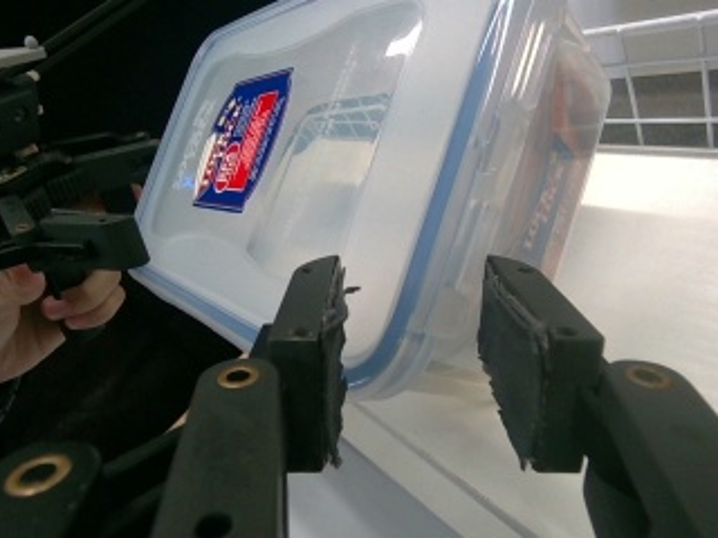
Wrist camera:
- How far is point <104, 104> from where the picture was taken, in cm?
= 108.7
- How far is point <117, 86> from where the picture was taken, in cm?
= 108.8
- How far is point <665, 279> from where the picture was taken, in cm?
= 36.4
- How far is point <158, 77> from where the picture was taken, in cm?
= 113.5
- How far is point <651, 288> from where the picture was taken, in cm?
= 36.5
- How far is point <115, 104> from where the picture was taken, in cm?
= 110.2
